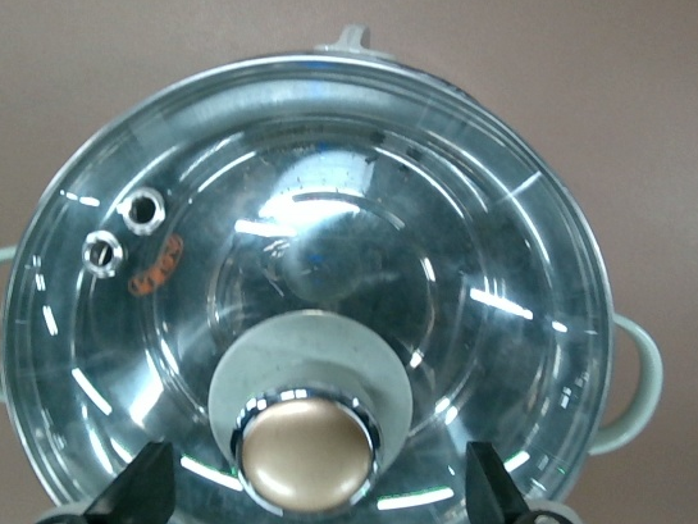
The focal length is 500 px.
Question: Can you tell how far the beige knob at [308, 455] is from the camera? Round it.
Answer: 14 cm

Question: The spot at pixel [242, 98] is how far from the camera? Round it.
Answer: 18 cm

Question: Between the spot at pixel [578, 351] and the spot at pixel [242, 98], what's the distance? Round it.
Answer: 17 cm

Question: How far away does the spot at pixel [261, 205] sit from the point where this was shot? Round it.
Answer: 22 cm

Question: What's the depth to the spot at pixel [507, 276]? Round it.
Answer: 22 cm

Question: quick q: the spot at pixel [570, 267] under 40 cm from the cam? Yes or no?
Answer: Yes

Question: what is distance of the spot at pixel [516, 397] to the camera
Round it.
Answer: 22 cm

